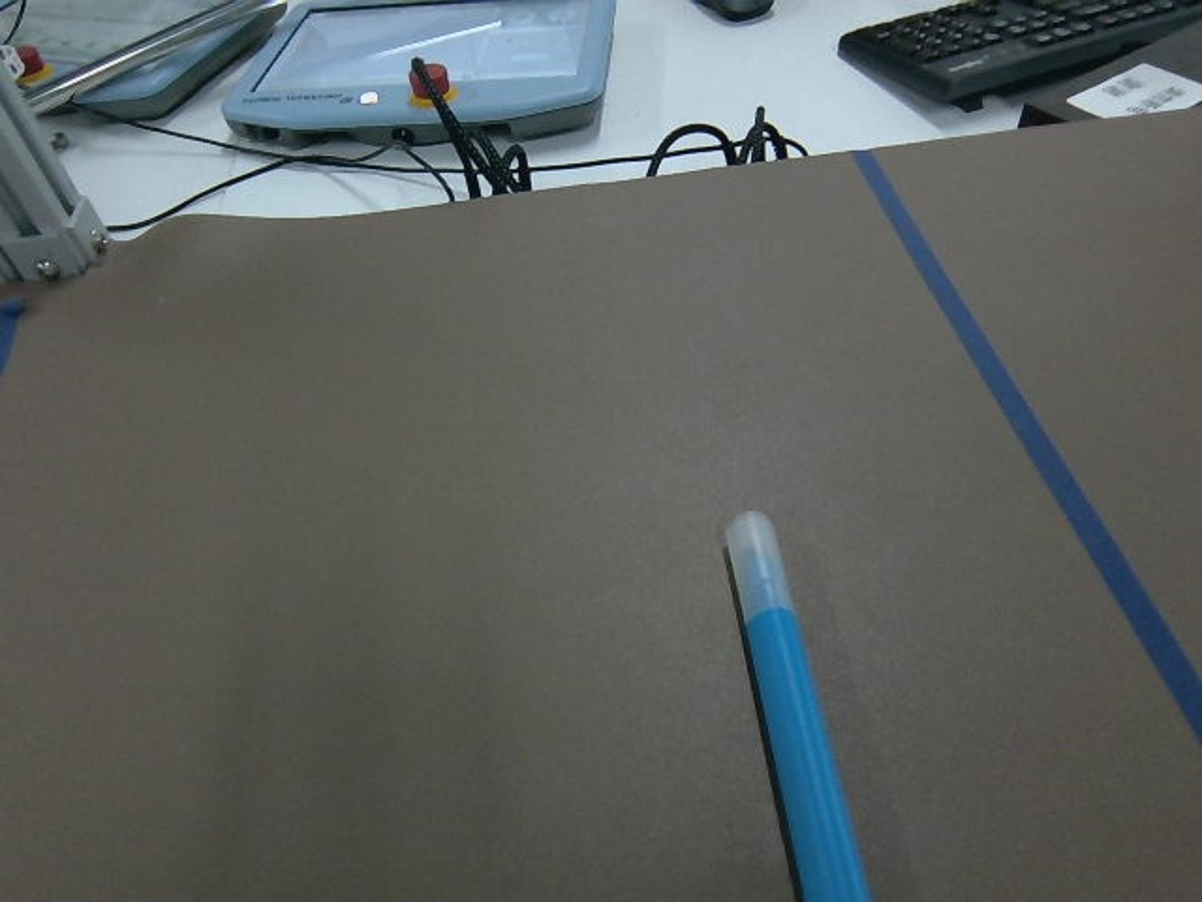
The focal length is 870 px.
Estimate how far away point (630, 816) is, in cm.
22.9
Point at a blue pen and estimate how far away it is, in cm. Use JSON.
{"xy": [823, 846], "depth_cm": 21.1}
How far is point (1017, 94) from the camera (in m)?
0.66
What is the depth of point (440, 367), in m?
0.35
